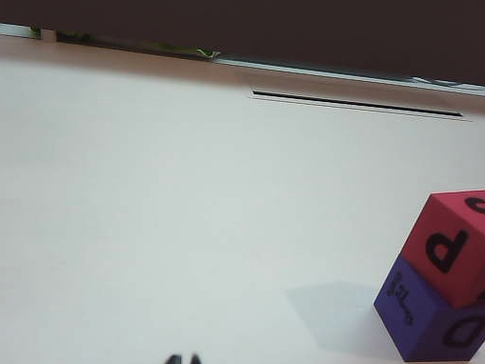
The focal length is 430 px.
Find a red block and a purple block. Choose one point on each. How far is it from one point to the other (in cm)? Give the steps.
Red block: pixel (463, 245), depth ≈ 25.3 cm
Purple block: pixel (430, 331), depth ≈ 27.2 cm
Gap across the image ≈ 5.7 cm
Depth gap = 27.2 - 25.3 = 1.9 cm
Total distance = √(gap across the image² + depth gap²) = √(5.7² + 1.9²) = 6.0 cm
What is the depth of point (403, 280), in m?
0.29
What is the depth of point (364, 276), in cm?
35.7
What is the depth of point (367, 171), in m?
0.52
